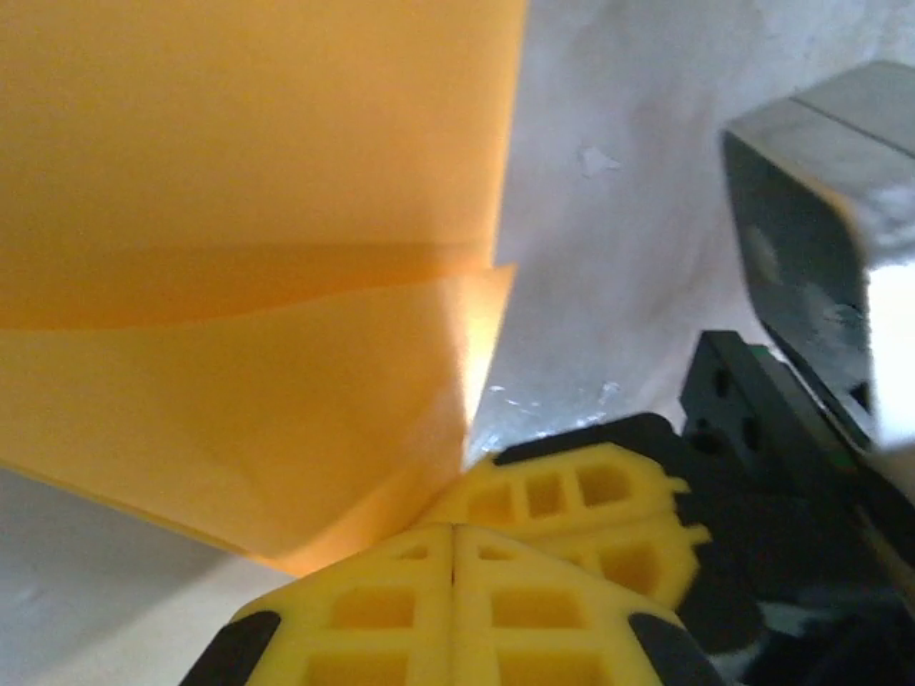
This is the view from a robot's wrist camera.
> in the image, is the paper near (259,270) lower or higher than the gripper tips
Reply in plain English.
In the image, the paper near (259,270) appears higher than the gripper tips.
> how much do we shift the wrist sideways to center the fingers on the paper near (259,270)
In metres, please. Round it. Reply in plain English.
0.03 m to the left, roughly.
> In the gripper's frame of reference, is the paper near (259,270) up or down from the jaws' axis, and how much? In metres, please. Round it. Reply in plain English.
It's 0.05 m up.
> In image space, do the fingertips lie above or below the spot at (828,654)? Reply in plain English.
The fingertips appear above the spot at (828,654) in the camera image.
